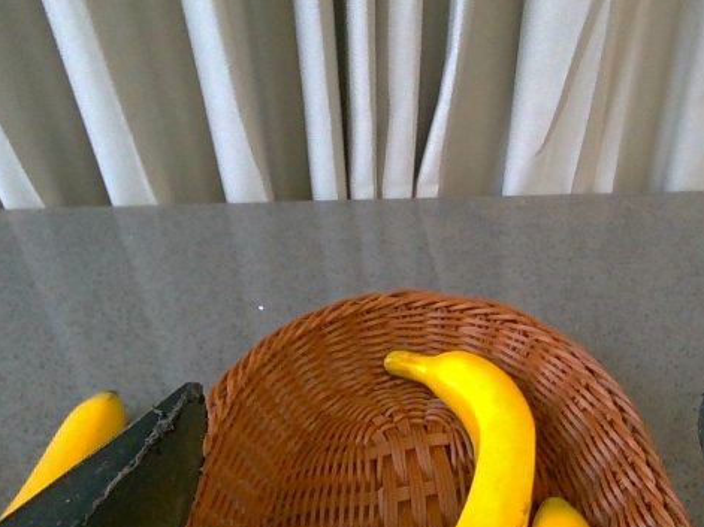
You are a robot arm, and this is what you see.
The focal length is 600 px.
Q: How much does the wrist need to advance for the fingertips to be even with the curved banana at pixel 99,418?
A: 18.8 cm
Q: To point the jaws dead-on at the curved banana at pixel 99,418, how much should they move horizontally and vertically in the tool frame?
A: 19.3 cm to the left; 18.8 cm down
